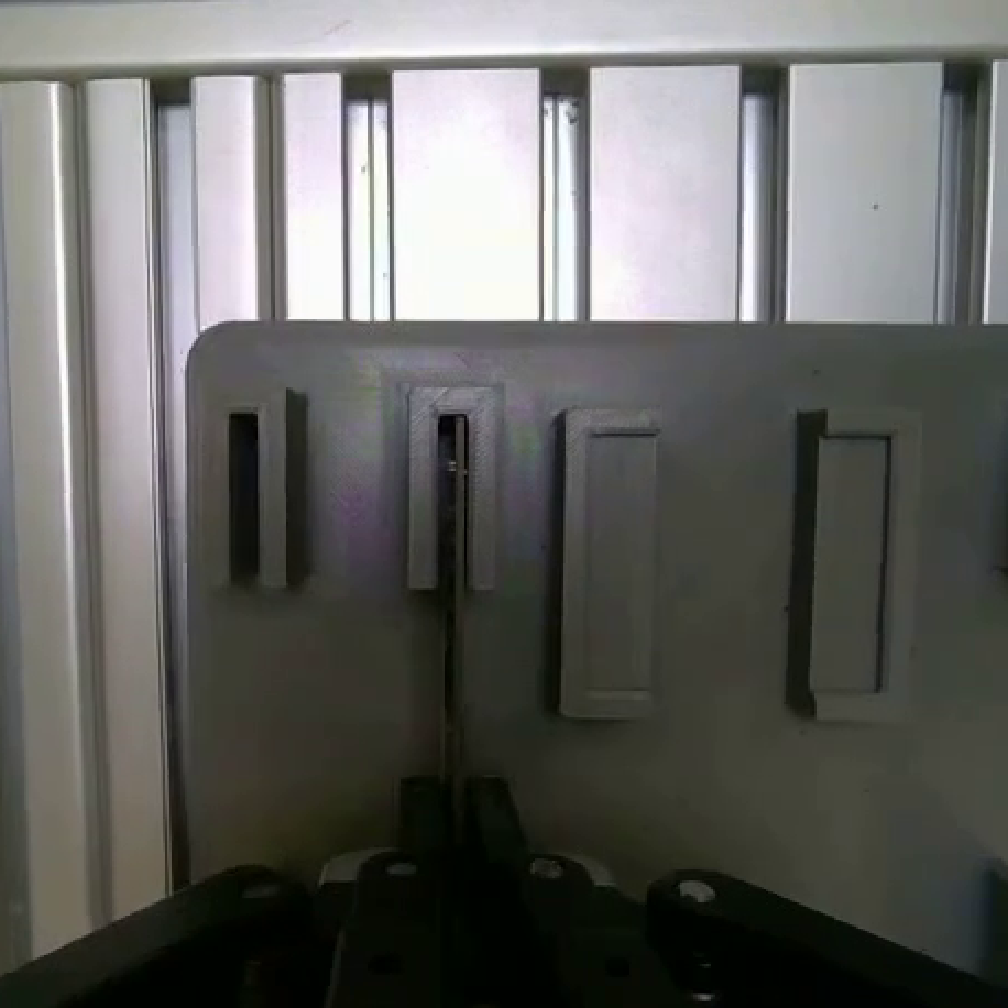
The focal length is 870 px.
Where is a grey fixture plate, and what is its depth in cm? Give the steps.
Pixel: (870, 815)
Edges: (637, 884), (643, 325)
Size in pixels = sqrt((643 - 637)^2 + (884 - 325)^2) = 559 px
Physical size ≈ 11.1 cm
Depth = focal length * physical size / size in pixels = 870 * 11.1 / 559 = 17.3 cm
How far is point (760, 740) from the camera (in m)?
0.17
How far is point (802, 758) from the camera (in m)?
0.17
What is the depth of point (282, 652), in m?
0.17
